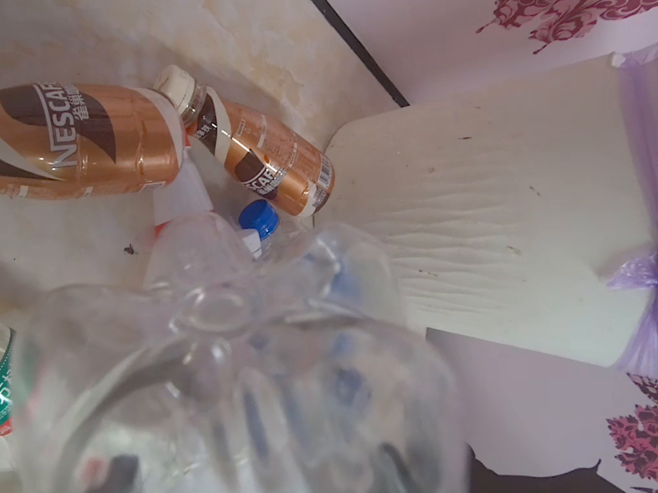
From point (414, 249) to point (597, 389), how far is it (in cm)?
44.8

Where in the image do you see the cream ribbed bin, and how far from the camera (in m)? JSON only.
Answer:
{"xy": [491, 210], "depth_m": 0.367}

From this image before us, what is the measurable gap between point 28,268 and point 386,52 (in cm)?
53.7

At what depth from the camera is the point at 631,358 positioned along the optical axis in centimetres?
36.6

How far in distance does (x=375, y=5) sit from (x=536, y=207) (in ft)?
1.061

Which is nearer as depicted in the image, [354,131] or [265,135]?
[265,135]

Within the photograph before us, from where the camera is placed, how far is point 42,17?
0.735ft

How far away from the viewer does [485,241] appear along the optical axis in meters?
0.373

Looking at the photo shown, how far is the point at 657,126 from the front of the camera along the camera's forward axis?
0.317 meters

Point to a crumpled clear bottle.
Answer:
(237,399)

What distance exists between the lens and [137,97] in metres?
0.221

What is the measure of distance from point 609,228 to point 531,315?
88 millimetres

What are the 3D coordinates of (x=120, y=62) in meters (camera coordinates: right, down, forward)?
(-0.141, -0.117, 0.269)

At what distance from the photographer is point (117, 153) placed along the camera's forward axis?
0.683ft

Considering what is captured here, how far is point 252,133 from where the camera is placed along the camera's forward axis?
315 millimetres

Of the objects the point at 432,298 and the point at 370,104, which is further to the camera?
the point at 370,104

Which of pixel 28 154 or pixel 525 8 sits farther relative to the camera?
pixel 525 8

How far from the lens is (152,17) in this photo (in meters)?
0.289

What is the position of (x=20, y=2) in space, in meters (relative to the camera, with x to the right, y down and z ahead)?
(-0.175, -0.130, 0.213)
